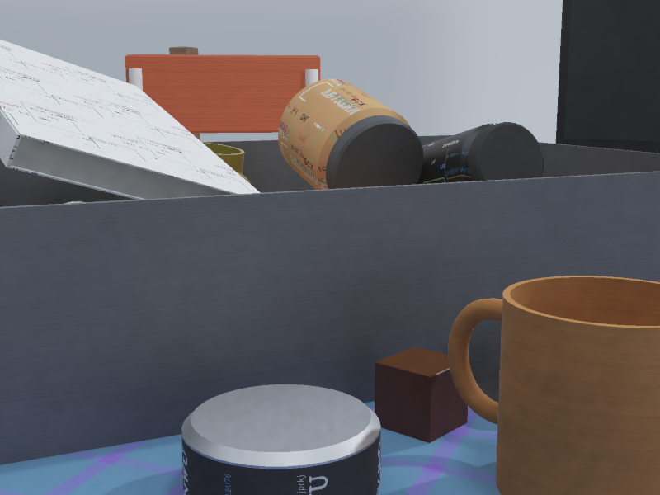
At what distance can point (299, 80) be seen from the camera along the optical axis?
1902 millimetres

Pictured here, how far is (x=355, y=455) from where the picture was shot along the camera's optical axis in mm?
343

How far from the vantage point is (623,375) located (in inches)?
12.76

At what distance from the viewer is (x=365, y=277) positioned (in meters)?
0.467

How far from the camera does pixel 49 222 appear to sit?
1.288 ft

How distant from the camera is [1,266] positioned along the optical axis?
387 mm

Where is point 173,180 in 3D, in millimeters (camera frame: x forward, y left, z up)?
(518, 94, 40)

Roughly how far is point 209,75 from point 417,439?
154.4 cm

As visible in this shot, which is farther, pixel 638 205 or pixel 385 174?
pixel 385 174

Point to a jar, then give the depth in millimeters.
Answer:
(347, 139), 648 millimeters

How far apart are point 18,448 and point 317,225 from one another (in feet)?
0.592

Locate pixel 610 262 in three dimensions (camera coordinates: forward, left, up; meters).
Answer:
(0.540, -0.176, -0.010)

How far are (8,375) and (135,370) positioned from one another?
5.8 centimetres

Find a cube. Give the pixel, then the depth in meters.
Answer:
[417, 395], 0.427 meters

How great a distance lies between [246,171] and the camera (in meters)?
0.846

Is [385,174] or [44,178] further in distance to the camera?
[44,178]

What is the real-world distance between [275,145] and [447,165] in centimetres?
25.0

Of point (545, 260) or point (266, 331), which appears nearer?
point (266, 331)

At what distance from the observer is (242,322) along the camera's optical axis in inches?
17.37
